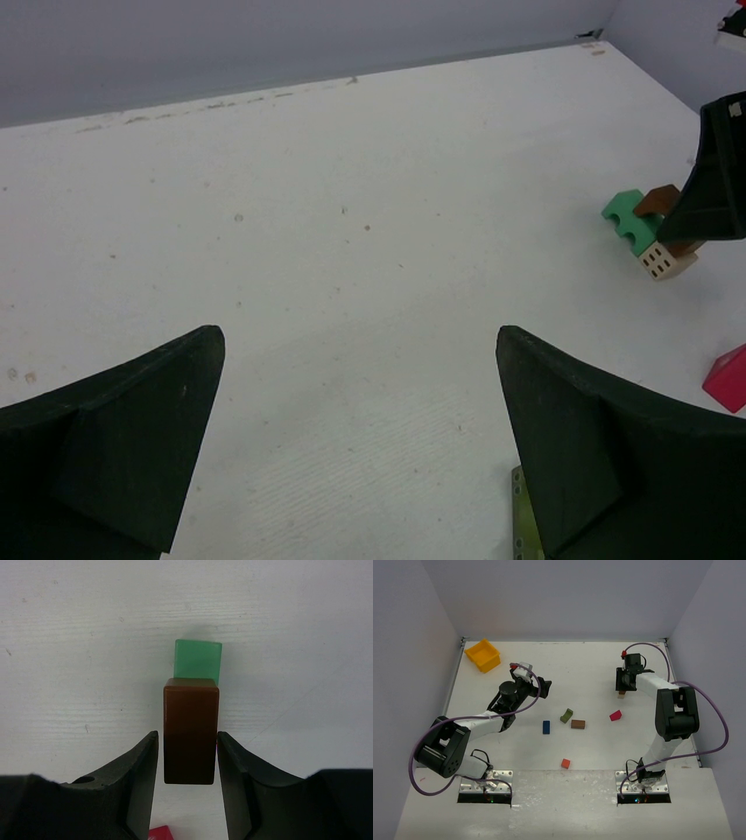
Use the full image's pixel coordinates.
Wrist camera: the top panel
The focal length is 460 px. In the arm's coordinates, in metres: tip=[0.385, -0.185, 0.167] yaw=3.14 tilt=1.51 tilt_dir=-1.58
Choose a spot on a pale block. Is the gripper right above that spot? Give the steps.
Pale block: pixel (666, 262)
Spot straight below the gripper: (324, 490)
Gap right in the image ≈ 0.306 m
Gap up in the image ≈ 0.201 m
Image right, in the arm's axes = (cos(yaw), sin(yaw)) = (cos(3.14), sin(3.14)) = (-1.000, 0.002)
Image up, in the arm's axes = (-sin(yaw), cos(yaw)) = (-0.002, -1.000)
Move = gap right * image right + gap up * image up = 0.306 * (-1.000, 0.002) + 0.201 * (-0.002, -1.000) = (-0.306, -0.200) m
Target = tip + move = (0.385, -0.185) + (-0.306, -0.200) = (0.079, -0.385) m
Length of the move = sqrt((-0.306)^2 + (-0.200)^2) = 0.366 m
Lined up (within 0.02 m)? 0.366 >= 0.02, so no
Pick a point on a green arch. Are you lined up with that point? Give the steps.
Green arch: pixel (629, 222)
Spot straight below the gripper: (324, 490)
Gap right in the image ≈ 0.281 m
Gap up in the image ≈ 0.246 m
Image right, in the arm's axes = (cos(yaw), sin(yaw)) = (cos(3.14), sin(3.14)) = (-1.000, 0.002)
Image up, in the arm's axes = (-sin(yaw), cos(yaw)) = (-0.002, -1.000)
Move = gap right * image right + gap up * image up = 0.281 * (-1.000, 0.002) + 0.246 * (-0.002, -1.000) = (-0.281, -0.245) m
Target = tip + move = (0.385, -0.185) + (-0.281, -0.245) = (0.104, -0.430) m
Length of the move = sqrt((-0.281)^2 + (-0.245)^2) = 0.373 m
Lined up (within 0.02 m)? 0.373 >= 0.02, so no
